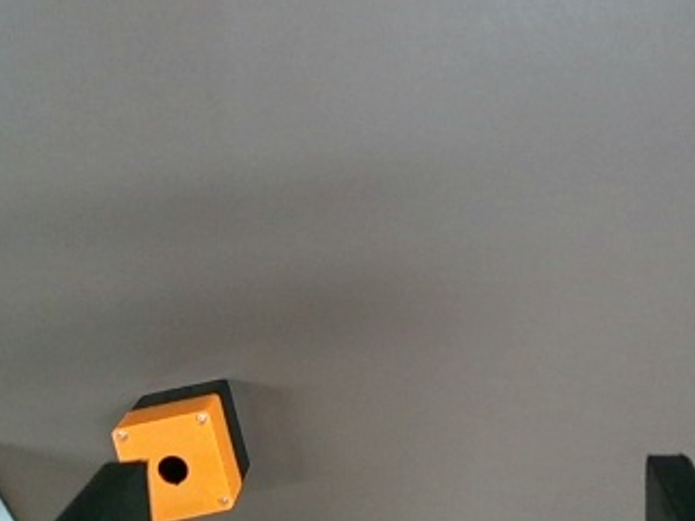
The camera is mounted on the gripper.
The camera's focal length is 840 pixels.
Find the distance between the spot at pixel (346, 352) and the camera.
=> It's roughly 67.2 centimeters from the lens.
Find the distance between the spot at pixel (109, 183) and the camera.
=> It's roughly 65.7 centimeters from the lens.
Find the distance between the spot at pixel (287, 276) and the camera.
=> It's roughly 66.2 centimeters from the lens.
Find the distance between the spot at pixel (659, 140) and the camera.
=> It's roughly 60.8 centimeters from the lens.
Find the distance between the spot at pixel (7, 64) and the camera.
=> It's roughly 64.3 centimeters from the lens.
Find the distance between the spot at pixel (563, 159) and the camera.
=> It's roughly 61.9 centimeters from the lens.
